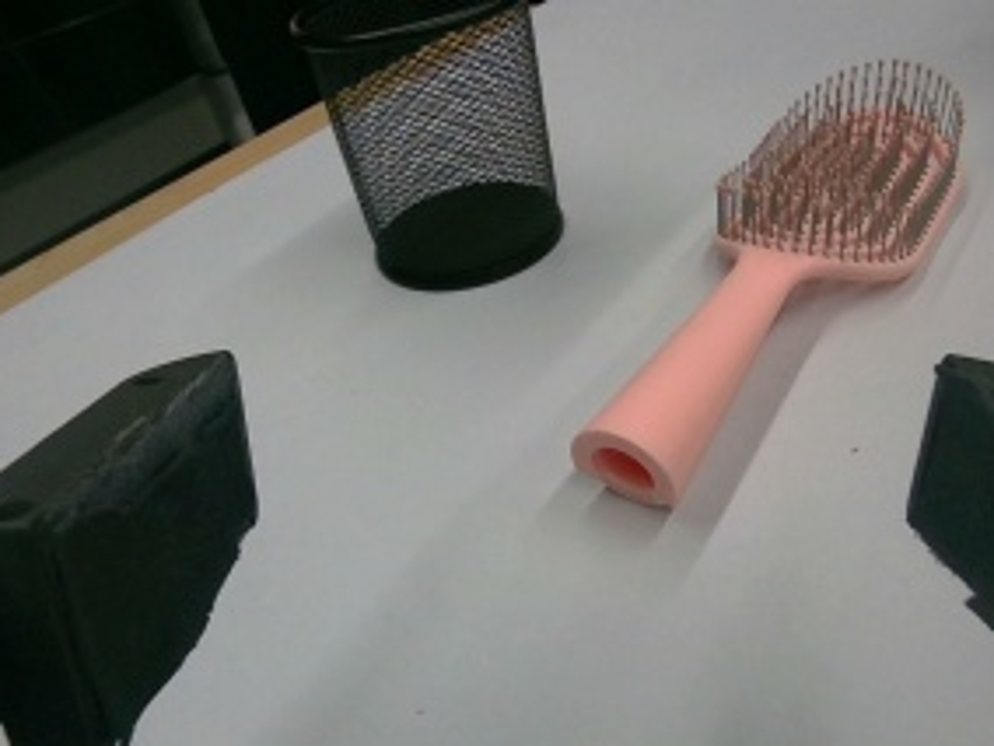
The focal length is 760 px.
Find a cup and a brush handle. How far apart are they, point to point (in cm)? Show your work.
Cup: pixel (421, 61), depth ~ 24.8 cm
Brush handle: pixel (642, 443), depth ~ 18.6 cm
Offset across the image ~ 13.9 cm
Depth offset = 24.8 - 18.6 = 6.2 cm
Total distance = sqrt(offset across the image**2 + depth offset**2) = sqrt(13.9**2 + 6.2**2) = 15.2 cm
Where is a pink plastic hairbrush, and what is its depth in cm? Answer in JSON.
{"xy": [838, 197], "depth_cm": 26.8}
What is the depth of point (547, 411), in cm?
24.3
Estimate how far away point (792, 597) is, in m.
0.18
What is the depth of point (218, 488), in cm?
8.7
